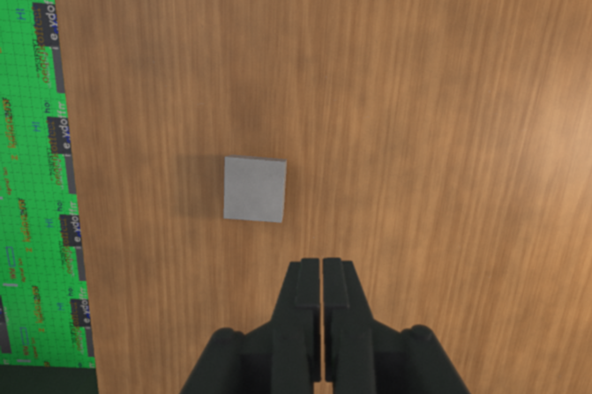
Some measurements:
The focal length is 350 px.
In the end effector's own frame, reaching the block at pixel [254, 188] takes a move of six centimetres to the left, zero centimetres up and twenty-one centimetres forward.
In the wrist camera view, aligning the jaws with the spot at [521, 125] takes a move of twenty-one centimetres to the right and six centimetres up.
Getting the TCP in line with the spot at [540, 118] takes twenty-three centimetres to the right and seven centimetres up.
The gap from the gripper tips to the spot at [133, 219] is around thirty-one centimetres.
